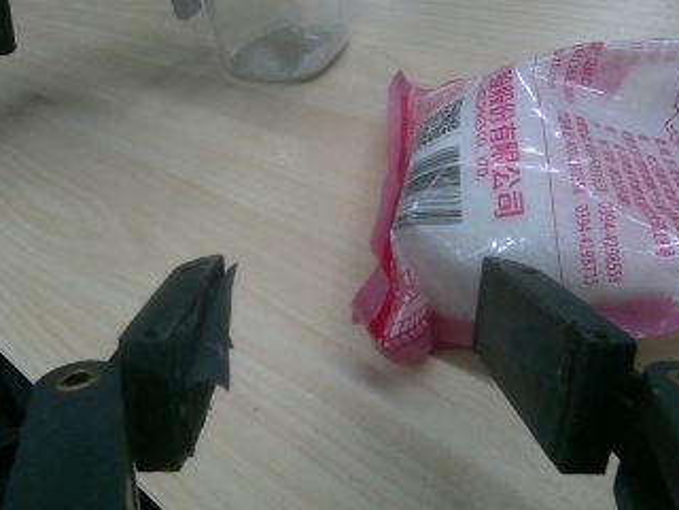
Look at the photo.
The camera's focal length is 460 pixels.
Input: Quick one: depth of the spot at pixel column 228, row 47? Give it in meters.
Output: approximately 0.265 meters
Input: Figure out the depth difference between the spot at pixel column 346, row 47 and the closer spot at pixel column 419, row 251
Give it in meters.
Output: approximately 0.159 meters
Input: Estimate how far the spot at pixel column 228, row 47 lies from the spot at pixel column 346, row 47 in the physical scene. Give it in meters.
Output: approximately 0.078 meters
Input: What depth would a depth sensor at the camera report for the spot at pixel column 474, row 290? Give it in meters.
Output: approximately 0.133 meters
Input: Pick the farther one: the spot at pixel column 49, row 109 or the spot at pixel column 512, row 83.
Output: the spot at pixel column 49, row 109
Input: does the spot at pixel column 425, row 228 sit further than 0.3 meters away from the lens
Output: no
